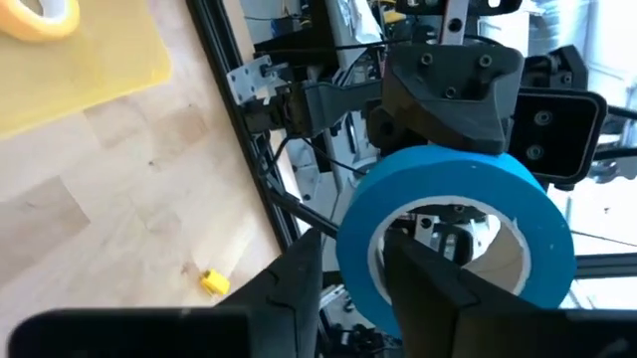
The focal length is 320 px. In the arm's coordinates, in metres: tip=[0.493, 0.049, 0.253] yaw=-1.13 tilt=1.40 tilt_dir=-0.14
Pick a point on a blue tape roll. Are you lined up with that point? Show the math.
Blue tape roll: pixel (428, 170)
Going straight down, the gripper lands at: (350, 239)
Gap right in the picture ≈ -0.017 m, after correcting for the viewing angle (in raw pixels, the point is right of the landing spot)
Gap up in the picture ≈ 0.010 m
Picture right, in the arm's axes = (cos(yaw), sin(yaw)) = (cos(-1.13), sin(-1.13)) = (0.427, -0.904)
Picture up, in the arm's axes = (-sin(yaw), cos(yaw)) = (0.904, 0.427)
Move = gap right × picture right + gap up × picture up = -0.017 × (0.427, -0.904) + 0.010 × (0.904, 0.427) = (0.002, 0.020) m
Target = tip + move = (0.493, 0.049) + (0.002, 0.020) = (0.495, 0.069) m
Distance to move = √(0.002² + 0.020²) = 0.02010 m
Lined up (within 0.02 m)? 0.02010 ≥ 0.02, so no
